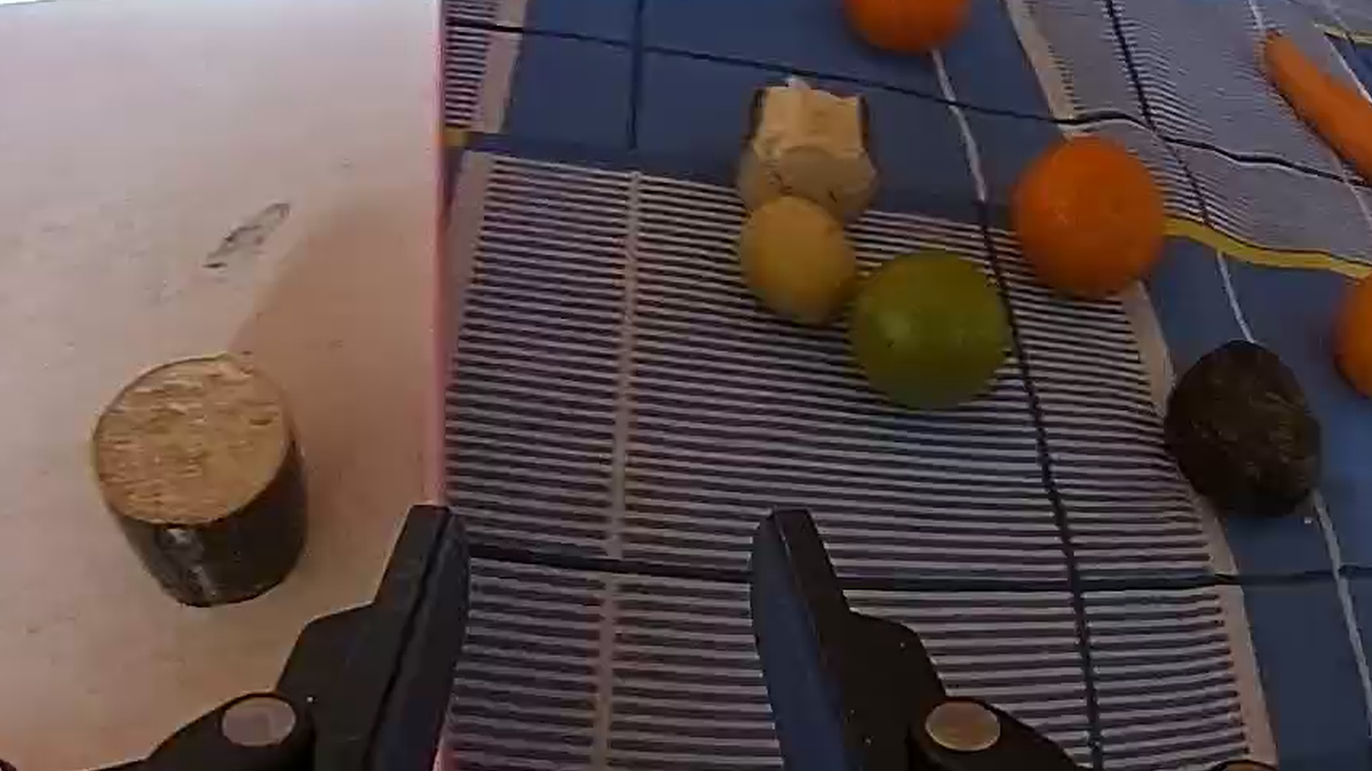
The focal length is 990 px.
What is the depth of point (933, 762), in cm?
7.1
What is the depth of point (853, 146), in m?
0.218
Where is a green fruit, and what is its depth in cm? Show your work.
Position in the image: (928, 319)
Opposite edges: (911, 253), (944, 406)
Apparent span = √((944 - 911)² + (406 - 253)²) = 157 px
Actual span ≈ 3.2 cm
Distance from the camera = focal length · actual span / apparent span = 990 · 3.2 / 157 = 20.2 cm
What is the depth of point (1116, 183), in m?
0.217
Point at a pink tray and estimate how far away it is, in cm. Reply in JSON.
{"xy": [55, 153], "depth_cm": 22.1}
